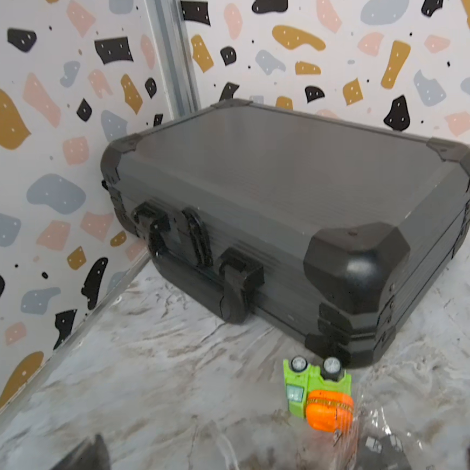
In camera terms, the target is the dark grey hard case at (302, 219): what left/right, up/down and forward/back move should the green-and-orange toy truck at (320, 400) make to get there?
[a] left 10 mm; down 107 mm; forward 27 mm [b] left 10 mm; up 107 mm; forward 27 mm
[b] left 10 mm; up 107 mm; forward 27 mm

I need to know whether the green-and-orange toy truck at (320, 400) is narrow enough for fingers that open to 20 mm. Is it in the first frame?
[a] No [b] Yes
[a] No

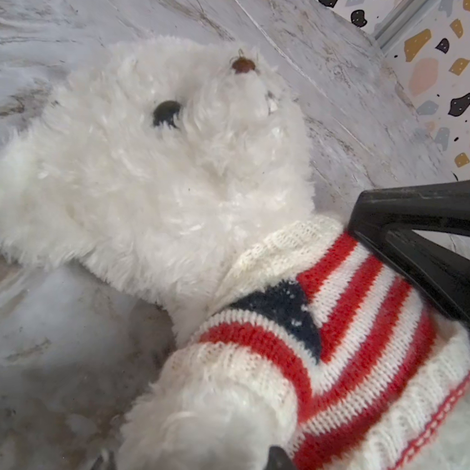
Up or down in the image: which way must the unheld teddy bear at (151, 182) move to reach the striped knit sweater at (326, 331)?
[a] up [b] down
[b] down

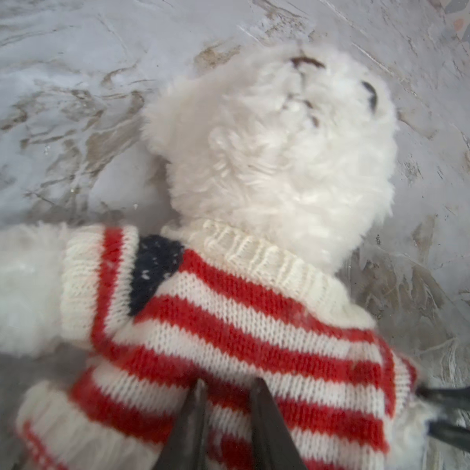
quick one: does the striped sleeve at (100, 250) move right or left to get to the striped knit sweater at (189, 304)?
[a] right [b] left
[a] right

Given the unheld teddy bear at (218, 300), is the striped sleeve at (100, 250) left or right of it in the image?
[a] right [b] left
[b] left

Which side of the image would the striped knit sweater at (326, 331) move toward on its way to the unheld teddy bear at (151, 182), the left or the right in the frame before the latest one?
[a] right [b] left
[b] left

